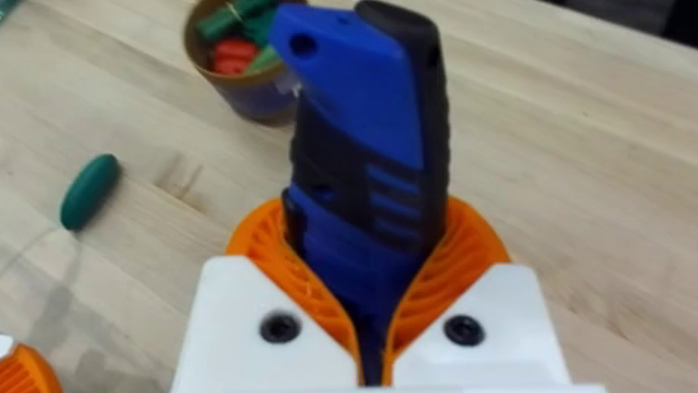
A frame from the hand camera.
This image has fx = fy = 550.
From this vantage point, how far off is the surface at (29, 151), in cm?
66.5 cm.
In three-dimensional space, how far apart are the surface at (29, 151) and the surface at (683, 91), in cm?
73.5 cm.
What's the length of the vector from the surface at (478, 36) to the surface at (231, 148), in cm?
30.9 cm.
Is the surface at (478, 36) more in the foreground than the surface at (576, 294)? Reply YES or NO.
NO.
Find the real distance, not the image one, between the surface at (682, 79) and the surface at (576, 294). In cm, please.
26.3 cm.
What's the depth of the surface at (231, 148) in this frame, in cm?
61.8 cm.
